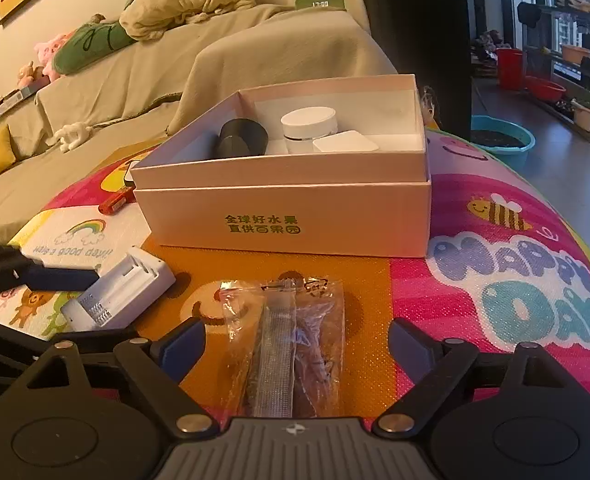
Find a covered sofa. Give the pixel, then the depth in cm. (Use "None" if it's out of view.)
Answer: (152, 83), 104.1 centimetres
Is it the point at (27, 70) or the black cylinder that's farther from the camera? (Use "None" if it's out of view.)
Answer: The point at (27, 70).
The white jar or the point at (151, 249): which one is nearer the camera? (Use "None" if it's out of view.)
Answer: The point at (151, 249).
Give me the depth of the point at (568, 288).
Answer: 16.1 centimetres.
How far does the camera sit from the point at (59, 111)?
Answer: 112.2 centimetres.
